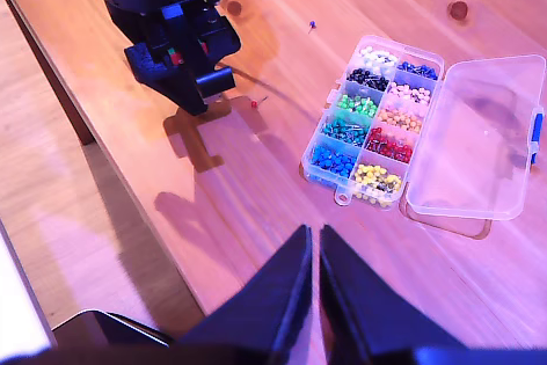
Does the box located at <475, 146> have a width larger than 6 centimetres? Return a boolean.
true

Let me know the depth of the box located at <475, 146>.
approx. 35.5 centimetres

